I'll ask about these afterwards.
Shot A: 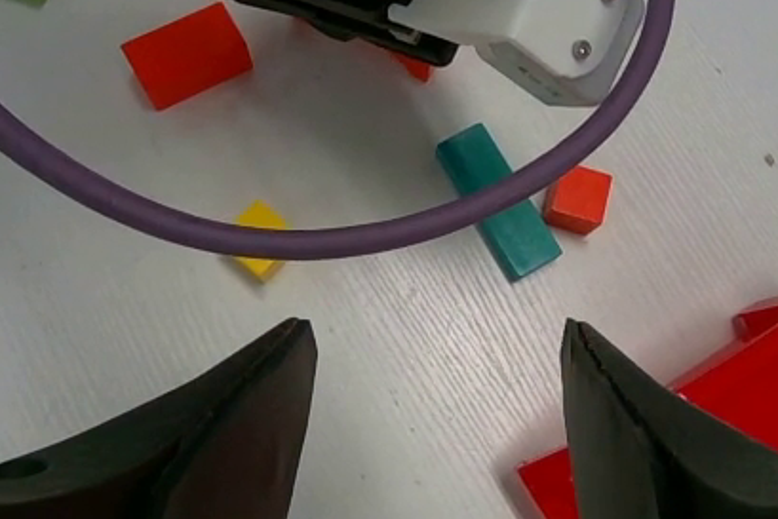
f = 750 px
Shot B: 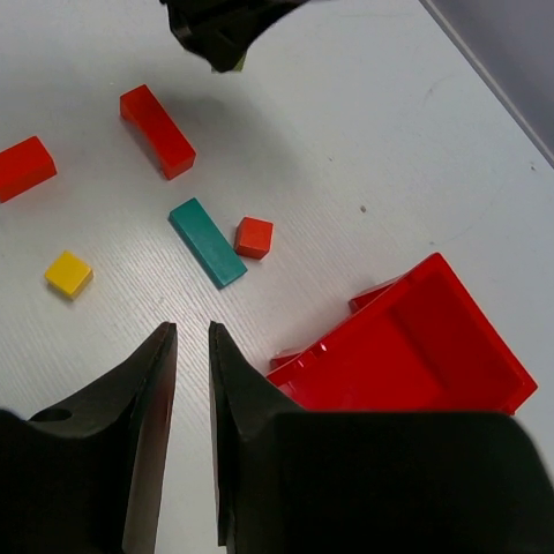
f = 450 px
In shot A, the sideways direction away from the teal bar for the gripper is left.
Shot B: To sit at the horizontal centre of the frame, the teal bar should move right.
